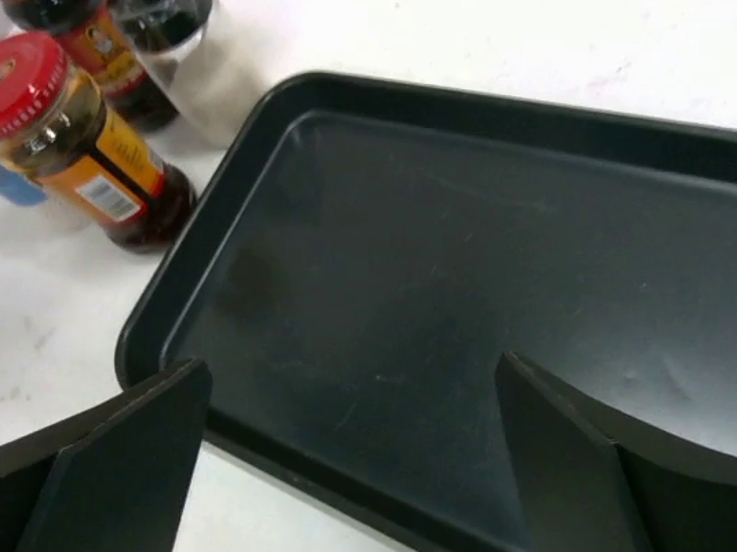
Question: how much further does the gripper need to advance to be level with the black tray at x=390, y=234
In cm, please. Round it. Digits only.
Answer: 16

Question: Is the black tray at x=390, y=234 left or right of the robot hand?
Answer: right

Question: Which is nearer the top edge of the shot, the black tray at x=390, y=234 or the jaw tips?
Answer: the black tray at x=390, y=234

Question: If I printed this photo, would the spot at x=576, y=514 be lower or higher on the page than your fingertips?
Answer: lower

